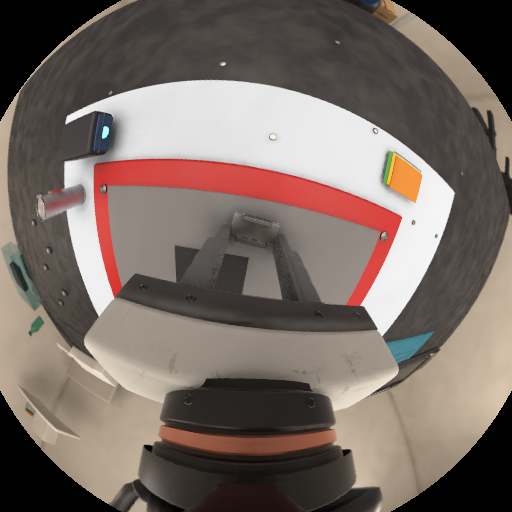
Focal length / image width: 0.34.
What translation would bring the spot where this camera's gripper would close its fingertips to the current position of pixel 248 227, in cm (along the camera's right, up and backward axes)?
(-0.4, 1.1, 1.3)

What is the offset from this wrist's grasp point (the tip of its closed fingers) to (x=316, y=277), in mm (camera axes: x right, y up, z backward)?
(91, -52, -31)

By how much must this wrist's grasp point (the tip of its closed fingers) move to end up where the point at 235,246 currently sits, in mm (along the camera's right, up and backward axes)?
(-21, -9, -8)

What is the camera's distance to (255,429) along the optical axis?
0.081 feet

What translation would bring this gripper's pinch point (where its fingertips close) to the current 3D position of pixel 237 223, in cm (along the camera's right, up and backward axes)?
(-1.6, 1.5, 1.6)

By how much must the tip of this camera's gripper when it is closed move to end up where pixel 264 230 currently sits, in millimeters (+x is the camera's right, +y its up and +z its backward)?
(14, 8, 12)

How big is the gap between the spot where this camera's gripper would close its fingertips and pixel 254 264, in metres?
0.038

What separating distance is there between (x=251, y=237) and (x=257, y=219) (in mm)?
24

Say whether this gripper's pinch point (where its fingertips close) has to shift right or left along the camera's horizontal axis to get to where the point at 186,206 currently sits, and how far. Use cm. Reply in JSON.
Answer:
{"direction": "left", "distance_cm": 7.8}

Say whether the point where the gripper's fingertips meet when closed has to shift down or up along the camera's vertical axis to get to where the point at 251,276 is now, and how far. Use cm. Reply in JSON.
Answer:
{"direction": "down", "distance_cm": 4.9}

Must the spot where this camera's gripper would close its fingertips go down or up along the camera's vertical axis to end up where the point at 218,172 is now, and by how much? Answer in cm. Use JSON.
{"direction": "up", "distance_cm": 7.2}

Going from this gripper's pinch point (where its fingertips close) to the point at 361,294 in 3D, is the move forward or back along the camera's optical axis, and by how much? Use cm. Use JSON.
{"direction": "forward", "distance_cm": 5.4}

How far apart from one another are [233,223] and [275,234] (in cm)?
4.9

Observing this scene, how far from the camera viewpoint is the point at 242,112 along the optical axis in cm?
15.0

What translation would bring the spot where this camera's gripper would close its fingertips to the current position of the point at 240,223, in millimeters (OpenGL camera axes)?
(-13, 15, 16)

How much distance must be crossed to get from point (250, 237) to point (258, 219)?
25 mm

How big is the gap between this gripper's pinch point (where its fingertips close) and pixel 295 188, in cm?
7.8

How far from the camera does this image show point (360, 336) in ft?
0.209

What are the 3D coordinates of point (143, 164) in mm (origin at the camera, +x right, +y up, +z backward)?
(-140, 114, -165)

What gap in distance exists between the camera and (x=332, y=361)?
52 mm
